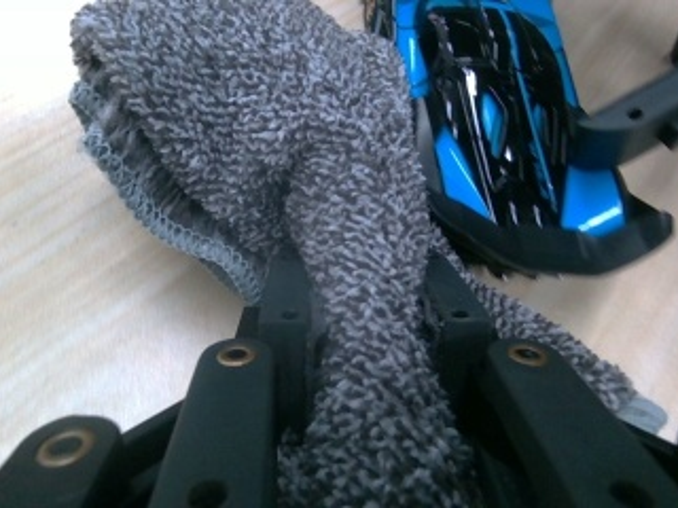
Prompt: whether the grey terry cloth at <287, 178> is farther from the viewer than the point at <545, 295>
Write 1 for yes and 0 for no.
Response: 0

